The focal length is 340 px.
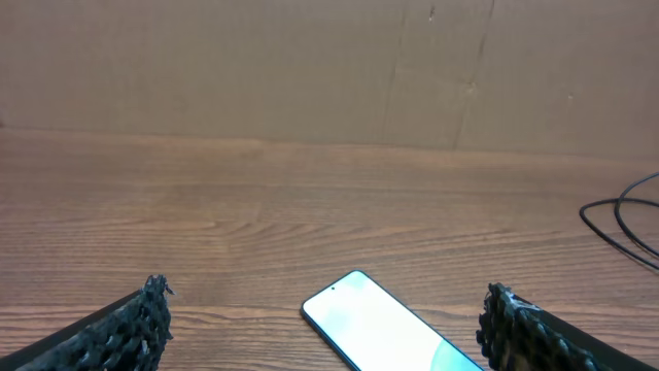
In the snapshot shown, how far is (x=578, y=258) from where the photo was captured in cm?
38.9

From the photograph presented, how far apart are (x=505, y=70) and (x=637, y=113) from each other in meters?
0.301

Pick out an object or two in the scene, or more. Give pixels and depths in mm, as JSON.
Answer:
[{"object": "brown cardboard wall", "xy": [308, 71], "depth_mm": 563}]

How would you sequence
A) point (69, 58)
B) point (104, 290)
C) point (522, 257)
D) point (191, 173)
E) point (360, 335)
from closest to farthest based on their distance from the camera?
1. point (360, 335)
2. point (104, 290)
3. point (522, 257)
4. point (191, 173)
5. point (69, 58)

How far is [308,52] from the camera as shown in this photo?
1.798 ft

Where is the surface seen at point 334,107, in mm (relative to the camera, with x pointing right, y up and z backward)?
(7, 139, -596)

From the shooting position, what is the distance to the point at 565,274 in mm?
363

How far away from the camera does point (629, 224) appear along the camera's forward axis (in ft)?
1.506

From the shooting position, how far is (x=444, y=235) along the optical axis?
0.407 m

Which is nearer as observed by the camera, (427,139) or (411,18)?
(411,18)

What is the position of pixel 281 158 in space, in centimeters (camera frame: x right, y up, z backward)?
(-8.1, 4.6, -55.5)

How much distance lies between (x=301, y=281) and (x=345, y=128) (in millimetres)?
356

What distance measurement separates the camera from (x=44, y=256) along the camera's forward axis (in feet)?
1.079

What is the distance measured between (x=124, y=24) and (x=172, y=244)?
0.380 m

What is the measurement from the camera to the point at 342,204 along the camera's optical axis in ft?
1.473

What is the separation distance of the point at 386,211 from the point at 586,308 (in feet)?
0.751

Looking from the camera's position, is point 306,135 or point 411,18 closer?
point 411,18

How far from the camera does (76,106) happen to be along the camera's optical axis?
0.565 meters
